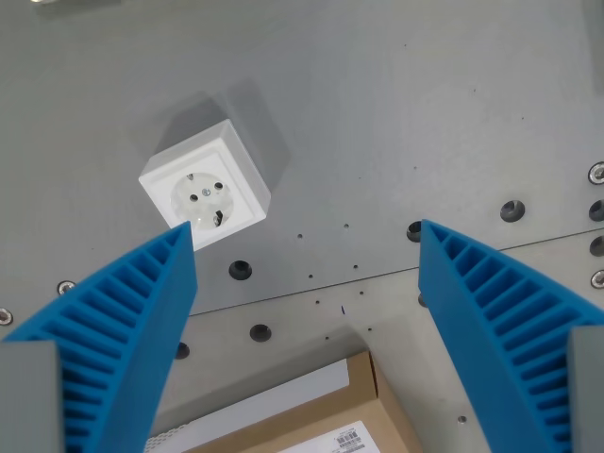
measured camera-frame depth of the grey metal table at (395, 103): 39.1 cm
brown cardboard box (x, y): (320, 414)
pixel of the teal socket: not in this picture
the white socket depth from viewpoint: 38.0 cm
